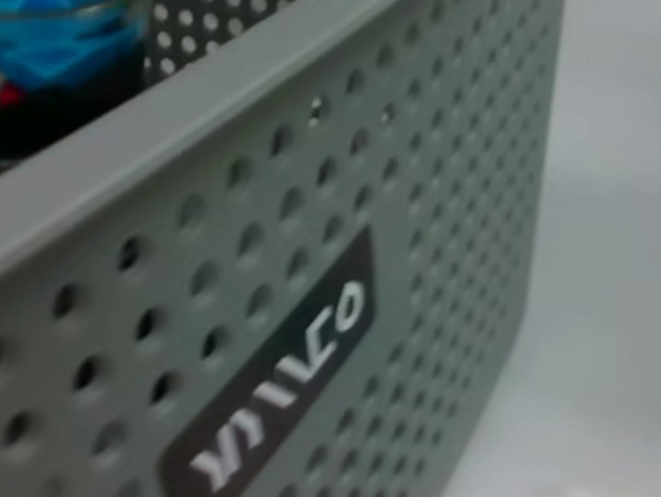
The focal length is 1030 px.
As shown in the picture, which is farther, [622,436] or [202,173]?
[622,436]

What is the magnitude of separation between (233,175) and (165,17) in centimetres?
25.7

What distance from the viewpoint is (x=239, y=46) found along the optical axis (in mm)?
124

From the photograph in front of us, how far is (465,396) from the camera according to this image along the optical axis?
25.1cm

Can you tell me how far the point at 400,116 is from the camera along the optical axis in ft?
0.563

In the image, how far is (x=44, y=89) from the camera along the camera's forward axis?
232 mm

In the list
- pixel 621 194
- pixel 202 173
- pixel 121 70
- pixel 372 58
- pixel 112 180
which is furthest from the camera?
pixel 621 194

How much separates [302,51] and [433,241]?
83 mm

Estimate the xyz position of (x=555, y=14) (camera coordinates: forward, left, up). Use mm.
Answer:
(251, -55, 57)

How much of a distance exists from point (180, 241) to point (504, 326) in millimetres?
169

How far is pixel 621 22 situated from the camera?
517 millimetres

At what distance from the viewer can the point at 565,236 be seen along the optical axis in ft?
1.205

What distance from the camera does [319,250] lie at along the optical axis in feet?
0.512

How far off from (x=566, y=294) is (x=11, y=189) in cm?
26.6

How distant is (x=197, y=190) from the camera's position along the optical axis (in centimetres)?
12.4

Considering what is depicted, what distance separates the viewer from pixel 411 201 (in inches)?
7.28

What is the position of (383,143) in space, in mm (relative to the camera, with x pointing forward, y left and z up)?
(168, -9, 17)

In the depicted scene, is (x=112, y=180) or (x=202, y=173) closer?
(x=112, y=180)

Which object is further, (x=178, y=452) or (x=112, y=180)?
(x=178, y=452)

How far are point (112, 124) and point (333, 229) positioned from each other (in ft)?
0.183

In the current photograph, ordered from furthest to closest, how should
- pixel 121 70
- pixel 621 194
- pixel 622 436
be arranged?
pixel 621 194, pixel 622 436, pixel 121 70

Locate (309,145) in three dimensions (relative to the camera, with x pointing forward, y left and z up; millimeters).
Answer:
(145, 3, 15)
